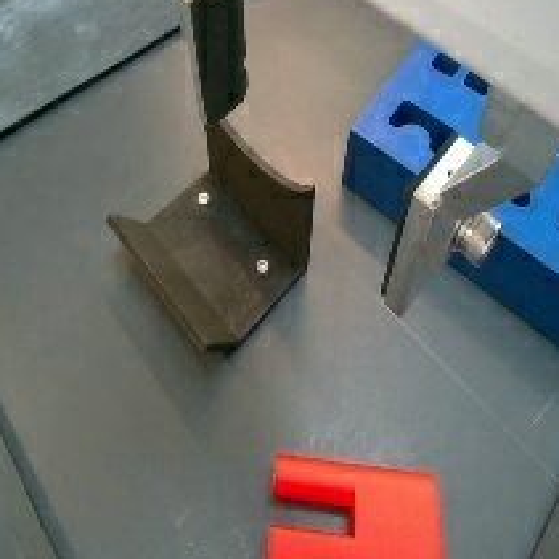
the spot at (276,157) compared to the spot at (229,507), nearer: the spot at (229,507)
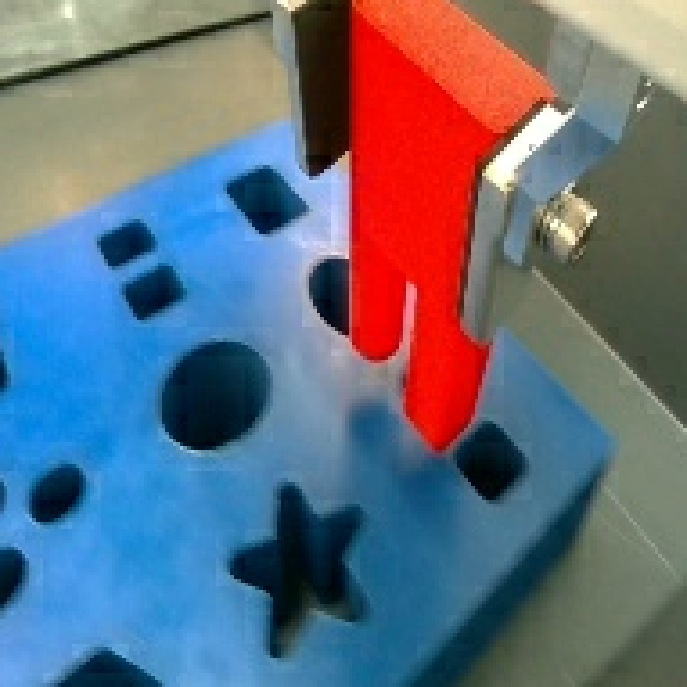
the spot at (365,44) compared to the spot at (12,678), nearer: the spot at (365,44)
